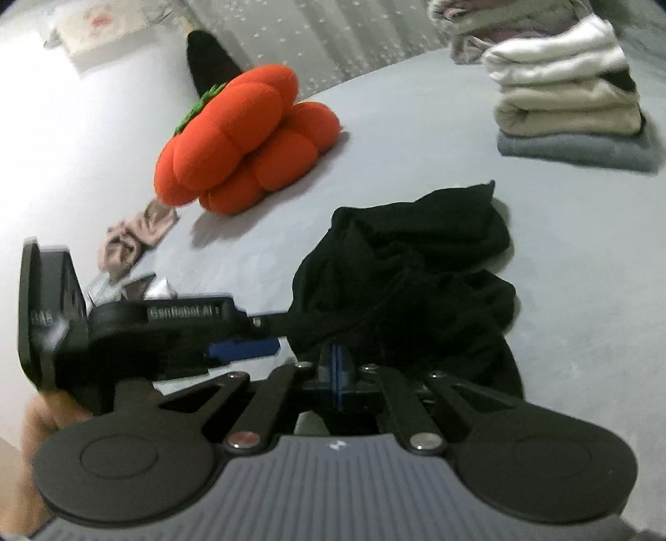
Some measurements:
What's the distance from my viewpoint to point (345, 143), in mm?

578 mm or so.

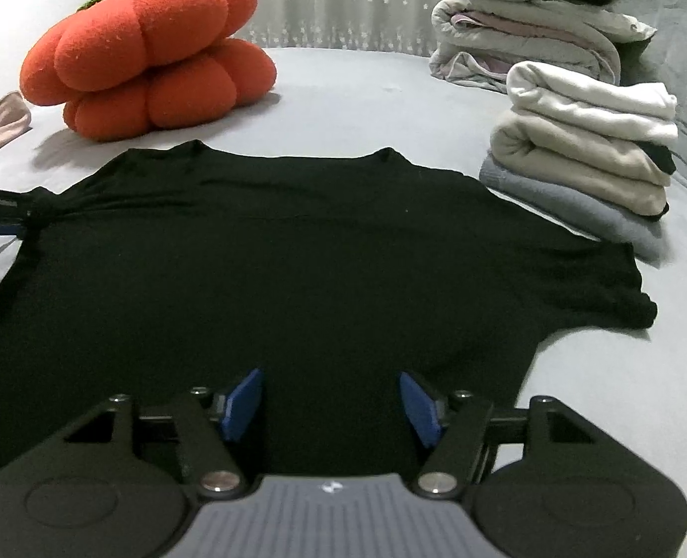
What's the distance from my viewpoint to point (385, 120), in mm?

461 mm or so.

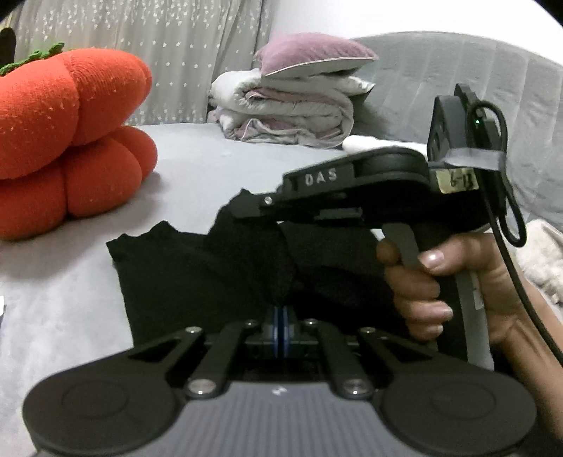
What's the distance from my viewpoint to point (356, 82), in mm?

903 mm or so.

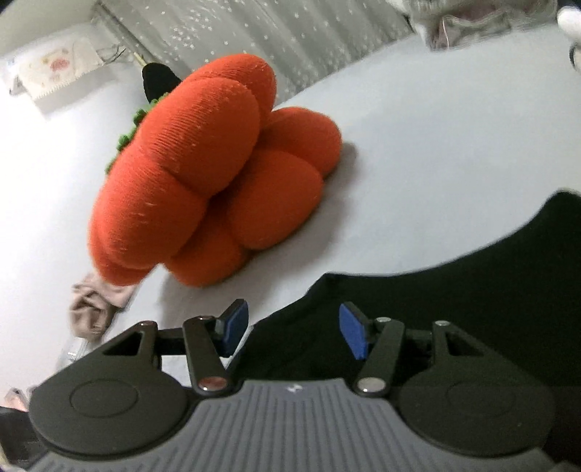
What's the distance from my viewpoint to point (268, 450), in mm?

38 mm or so.

